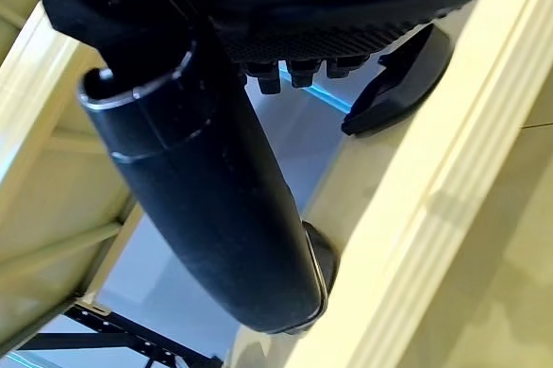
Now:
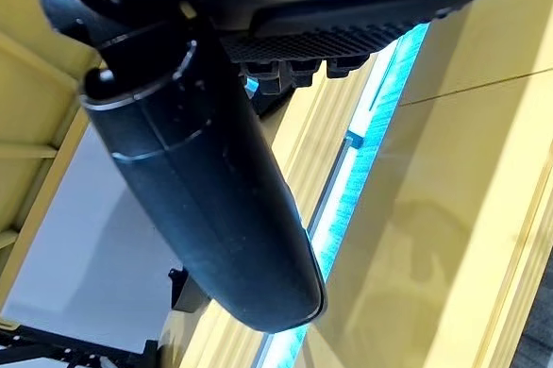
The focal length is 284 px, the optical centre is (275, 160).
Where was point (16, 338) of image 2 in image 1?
[106, 323]
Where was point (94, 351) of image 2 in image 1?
[170, 348]
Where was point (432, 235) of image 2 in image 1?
out of view
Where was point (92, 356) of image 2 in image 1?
[167, 353]
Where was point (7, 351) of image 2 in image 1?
[97, 335]
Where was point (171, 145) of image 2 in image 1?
on the gripper
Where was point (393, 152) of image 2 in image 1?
[512, 177]
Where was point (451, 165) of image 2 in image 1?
out of view
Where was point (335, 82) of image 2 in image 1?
[497, 89]
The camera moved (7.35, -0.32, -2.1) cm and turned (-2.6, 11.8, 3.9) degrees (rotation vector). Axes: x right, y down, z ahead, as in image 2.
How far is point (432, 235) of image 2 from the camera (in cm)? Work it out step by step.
Same point in image 1: out of view, so can't triangulate
Depth by eye ≈ 50.5 cm
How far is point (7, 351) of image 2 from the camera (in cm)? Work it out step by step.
Same point in image 1: (97, 335)
Lens distortion: too large to triangulate
Depth by eye ≈ 65.5 cm
